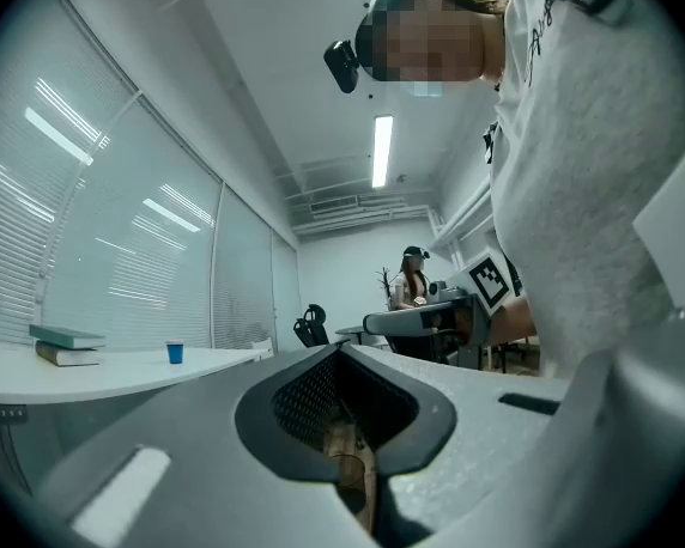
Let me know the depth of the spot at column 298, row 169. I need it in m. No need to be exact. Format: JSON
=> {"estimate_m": 2.70}
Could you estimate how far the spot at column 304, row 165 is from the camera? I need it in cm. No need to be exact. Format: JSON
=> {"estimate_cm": 266}
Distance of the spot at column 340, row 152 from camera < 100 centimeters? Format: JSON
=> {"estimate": false}
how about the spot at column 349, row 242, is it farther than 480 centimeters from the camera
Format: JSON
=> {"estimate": false}
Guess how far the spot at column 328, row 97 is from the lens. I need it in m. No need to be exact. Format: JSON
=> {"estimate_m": 1.60}
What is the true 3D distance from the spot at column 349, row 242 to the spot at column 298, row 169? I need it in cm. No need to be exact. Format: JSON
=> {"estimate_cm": 173}
